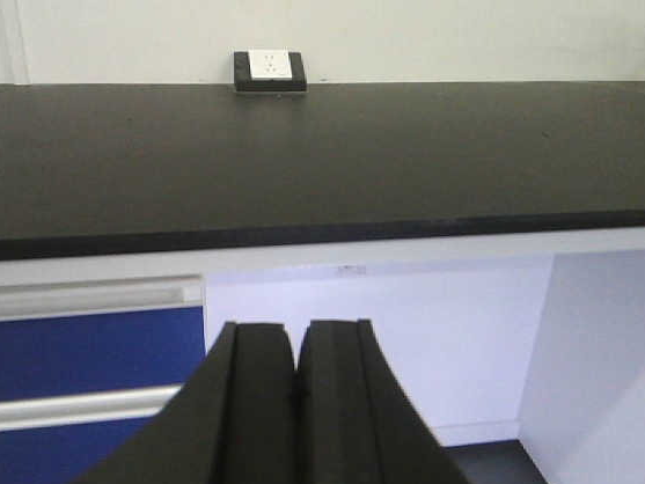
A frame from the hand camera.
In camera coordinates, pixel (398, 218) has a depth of 24.5 in.
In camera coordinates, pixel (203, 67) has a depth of 46.3 in.
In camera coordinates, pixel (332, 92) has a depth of 46.0 in.
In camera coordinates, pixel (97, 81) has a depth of 44.8 in.
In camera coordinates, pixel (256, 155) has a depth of 30.9 in.
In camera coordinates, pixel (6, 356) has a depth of 24.4 in.
